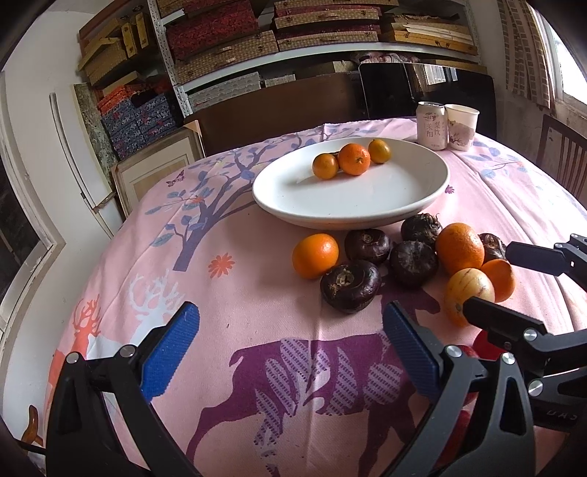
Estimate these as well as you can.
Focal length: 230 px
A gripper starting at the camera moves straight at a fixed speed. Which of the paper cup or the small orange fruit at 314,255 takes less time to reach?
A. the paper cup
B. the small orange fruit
B
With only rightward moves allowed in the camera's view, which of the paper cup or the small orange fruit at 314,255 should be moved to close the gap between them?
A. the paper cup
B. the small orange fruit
B
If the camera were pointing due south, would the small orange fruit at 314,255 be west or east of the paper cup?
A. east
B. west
A
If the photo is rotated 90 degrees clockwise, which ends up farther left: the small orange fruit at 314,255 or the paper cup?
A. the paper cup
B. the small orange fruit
B
